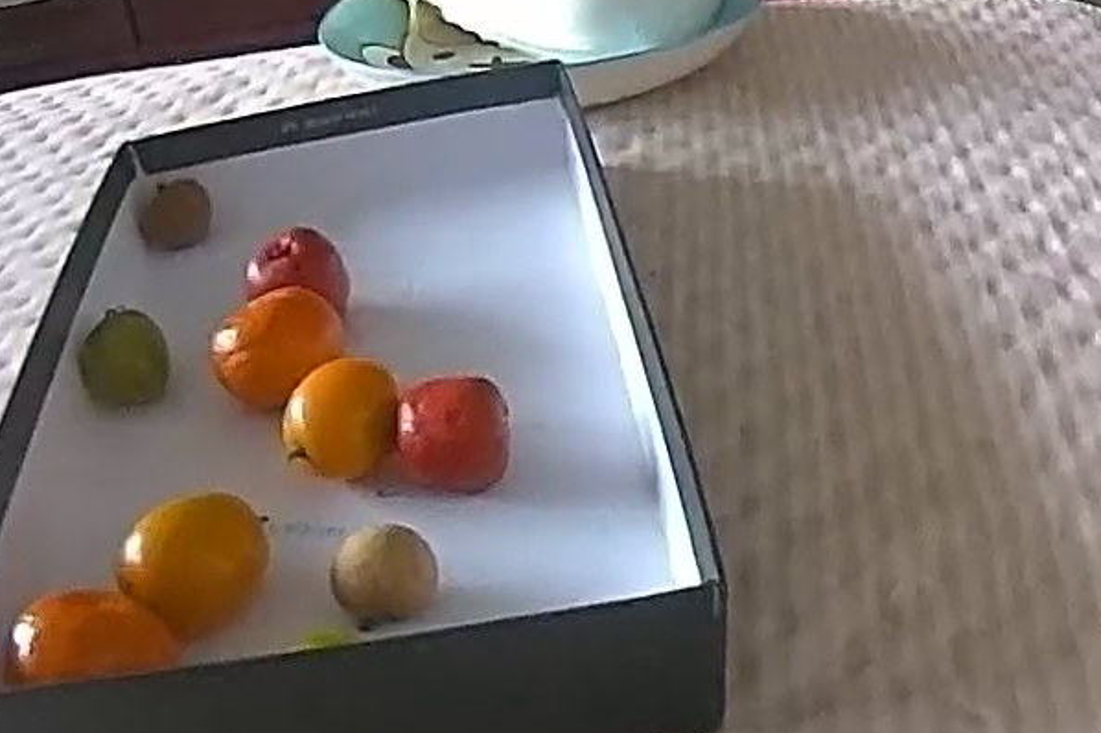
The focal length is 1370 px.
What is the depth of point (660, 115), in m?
0.544
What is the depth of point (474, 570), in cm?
34.2
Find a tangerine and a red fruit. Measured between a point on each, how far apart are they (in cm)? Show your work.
Tangerine: pixel (284, 334), depth ≈ 38.7 cm
Red fruit: pixel (448, 433), depth ≈ 34.7 cm
Offset in the image plane ≈ 5.9 cm
Depth offset = 38.7 − 34.7 = 4.0 cm
Straight-line distance = √(offset in the image plane² + depth offset²) = √(5.9² + 4.0²) = 7.1 cm
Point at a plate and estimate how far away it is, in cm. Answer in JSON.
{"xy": [365, 10], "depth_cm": 62.7}
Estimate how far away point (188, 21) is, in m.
1.902
